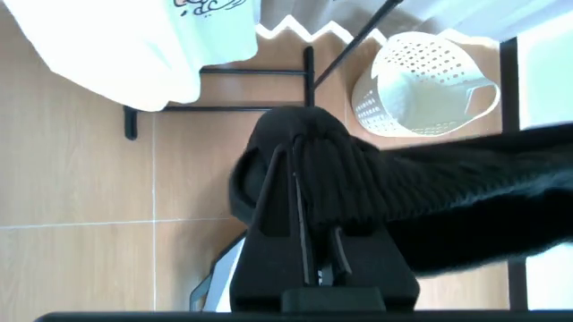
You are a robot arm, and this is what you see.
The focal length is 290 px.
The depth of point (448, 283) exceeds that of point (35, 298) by 0.25 m.
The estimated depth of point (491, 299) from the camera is 1.40 m.
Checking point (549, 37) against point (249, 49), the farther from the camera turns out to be point (549, 37).
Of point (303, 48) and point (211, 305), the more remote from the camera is point (303, 48).
